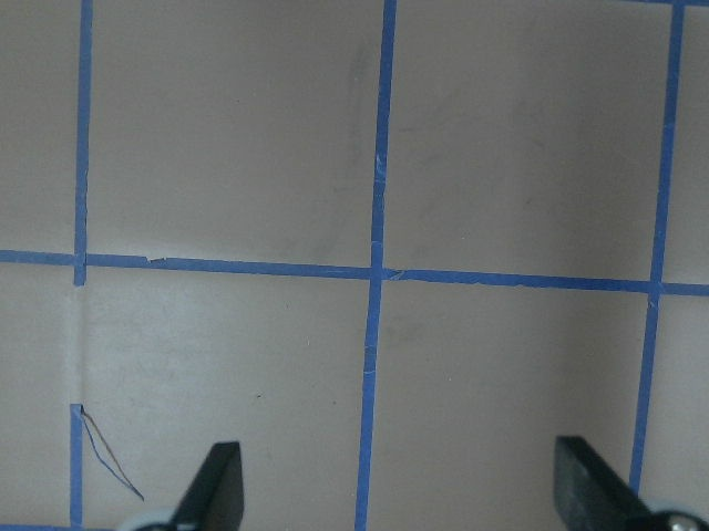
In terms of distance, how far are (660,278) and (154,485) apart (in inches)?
18.44

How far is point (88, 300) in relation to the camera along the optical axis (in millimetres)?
429

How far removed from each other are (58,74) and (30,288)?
17.7cm

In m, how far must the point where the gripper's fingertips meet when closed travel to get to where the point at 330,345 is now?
0.279

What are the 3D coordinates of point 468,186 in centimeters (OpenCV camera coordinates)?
(9.2, -6.6, 42.9)

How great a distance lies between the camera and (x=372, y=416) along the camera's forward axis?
442 mm

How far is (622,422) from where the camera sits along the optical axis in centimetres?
44.7

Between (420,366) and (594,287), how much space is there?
0.533ft

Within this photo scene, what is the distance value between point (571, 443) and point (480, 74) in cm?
35.3

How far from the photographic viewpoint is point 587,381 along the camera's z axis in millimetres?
444

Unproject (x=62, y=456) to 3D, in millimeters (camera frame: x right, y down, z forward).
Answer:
(-252, 164, 439)

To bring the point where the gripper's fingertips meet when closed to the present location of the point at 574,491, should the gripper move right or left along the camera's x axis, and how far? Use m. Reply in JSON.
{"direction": "right", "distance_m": 0.044}

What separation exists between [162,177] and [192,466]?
24.7 cm

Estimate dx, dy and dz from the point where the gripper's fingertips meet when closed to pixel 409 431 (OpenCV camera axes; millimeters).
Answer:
(33, 86, 284)

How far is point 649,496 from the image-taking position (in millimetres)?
453

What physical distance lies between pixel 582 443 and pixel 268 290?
1.063 ft

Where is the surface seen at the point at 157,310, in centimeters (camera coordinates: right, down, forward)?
(-16.6, 3.8, 43.1)

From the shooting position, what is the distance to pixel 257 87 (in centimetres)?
41.9

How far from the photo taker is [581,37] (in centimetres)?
42.1

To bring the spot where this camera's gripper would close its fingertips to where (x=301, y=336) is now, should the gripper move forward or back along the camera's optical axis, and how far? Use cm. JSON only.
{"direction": "forward", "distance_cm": 27.5}

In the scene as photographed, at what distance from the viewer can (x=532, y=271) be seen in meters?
0.435

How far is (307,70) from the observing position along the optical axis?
41.9 centimetres
